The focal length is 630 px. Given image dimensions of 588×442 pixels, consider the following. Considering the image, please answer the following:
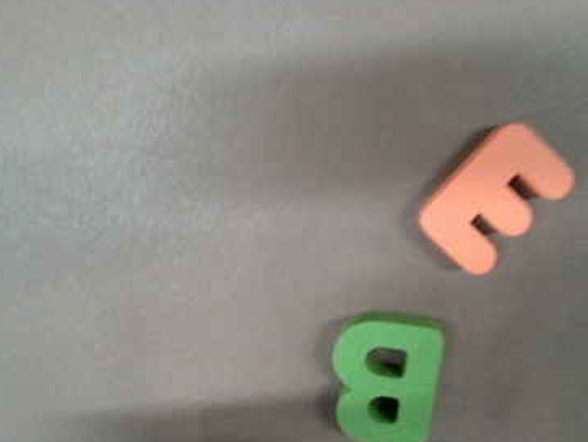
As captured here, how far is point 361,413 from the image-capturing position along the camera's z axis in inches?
5.89

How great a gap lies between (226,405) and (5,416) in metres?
0.059

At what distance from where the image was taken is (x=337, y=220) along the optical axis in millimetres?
152

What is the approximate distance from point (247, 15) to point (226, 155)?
0.106ft

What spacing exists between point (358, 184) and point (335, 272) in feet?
0.072

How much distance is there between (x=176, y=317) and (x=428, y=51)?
88 mm

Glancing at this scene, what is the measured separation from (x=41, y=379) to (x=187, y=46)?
0.302 feet

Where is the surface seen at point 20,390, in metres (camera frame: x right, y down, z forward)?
(-0.071, 0.044, 0.165)

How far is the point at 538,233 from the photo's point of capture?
0.147 metres

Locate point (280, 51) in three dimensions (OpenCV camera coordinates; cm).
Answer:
(-0.3, -3.9, 14.9)

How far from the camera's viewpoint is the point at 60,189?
0.158 m

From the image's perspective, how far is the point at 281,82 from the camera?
0.490 ft

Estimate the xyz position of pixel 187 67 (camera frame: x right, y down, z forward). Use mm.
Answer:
(-25, -36, 151)

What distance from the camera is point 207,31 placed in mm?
150

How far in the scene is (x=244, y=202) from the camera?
0.504 ft

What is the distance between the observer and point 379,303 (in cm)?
15.3

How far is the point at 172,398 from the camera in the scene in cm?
16.1

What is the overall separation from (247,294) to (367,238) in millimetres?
33
